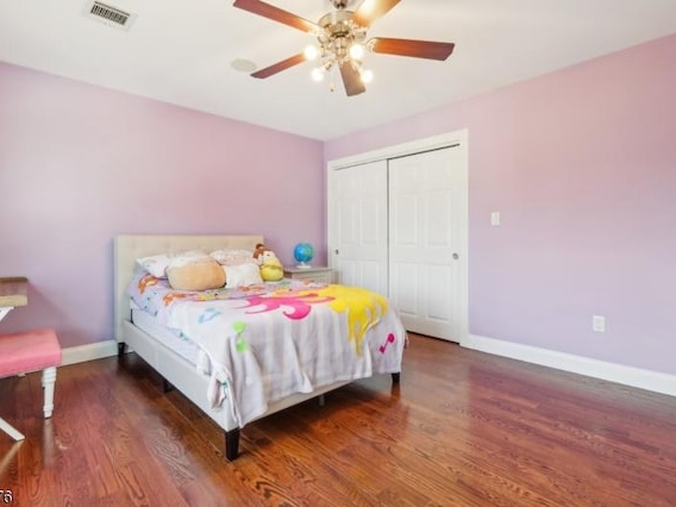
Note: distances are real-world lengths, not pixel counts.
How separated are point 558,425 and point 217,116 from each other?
4.05 m

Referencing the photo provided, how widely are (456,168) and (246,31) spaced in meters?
2.29

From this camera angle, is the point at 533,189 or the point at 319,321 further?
the point at 533,189

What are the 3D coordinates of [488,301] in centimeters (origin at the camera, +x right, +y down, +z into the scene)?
(143, 46, 343)

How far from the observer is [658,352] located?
258 cm

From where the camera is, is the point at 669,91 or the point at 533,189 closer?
the point at 669,91

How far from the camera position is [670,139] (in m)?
2.50

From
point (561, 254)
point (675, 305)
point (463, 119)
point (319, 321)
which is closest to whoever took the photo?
point (319, 321)

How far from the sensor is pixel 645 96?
2574 mm

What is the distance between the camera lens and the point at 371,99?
3.52 m

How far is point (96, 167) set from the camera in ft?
10.2

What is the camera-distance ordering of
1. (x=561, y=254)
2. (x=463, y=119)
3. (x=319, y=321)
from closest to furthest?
1. (x=319, y=321)
2. (x=561, y=254)
3. (x=463, y=119)

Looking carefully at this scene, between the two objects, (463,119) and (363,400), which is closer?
(363,400)

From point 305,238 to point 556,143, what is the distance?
9.86ft

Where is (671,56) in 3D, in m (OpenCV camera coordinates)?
(2.27, -1.34, 2.48)

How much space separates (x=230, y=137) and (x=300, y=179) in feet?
3.55

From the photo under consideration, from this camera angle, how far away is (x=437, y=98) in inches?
137

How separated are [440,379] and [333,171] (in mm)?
3102

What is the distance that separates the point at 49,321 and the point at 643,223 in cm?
469

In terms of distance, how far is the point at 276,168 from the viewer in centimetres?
448

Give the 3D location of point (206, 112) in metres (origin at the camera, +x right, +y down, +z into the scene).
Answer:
(-1.42, -1.52, 3.78)

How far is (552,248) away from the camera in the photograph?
9.95 feet

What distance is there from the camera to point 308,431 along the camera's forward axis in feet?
6.61
